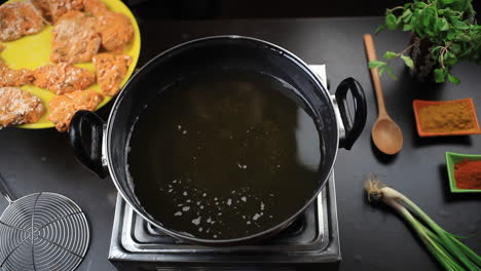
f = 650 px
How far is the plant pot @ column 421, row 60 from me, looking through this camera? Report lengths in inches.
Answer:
37.3 inches.
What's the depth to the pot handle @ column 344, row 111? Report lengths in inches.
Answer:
32.9 inches.
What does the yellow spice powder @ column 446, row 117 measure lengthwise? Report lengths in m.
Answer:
0.077 meters.
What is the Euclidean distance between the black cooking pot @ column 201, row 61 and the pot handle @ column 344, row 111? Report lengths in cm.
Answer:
21.0 centimeters.
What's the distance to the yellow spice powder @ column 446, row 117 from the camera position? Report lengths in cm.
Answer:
93.1 centimeters.
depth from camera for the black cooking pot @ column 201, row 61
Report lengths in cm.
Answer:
89.4 centimeters.
